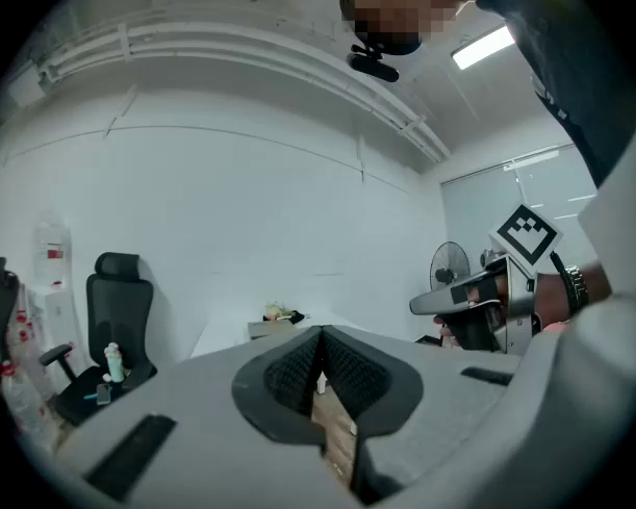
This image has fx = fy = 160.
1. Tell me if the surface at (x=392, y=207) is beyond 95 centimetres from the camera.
yep
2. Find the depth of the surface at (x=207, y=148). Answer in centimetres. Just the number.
98
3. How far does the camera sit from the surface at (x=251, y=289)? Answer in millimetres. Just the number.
1076
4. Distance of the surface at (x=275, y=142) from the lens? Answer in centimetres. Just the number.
121
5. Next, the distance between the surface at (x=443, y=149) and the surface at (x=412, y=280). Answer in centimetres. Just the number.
200
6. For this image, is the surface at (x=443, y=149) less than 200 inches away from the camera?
yep
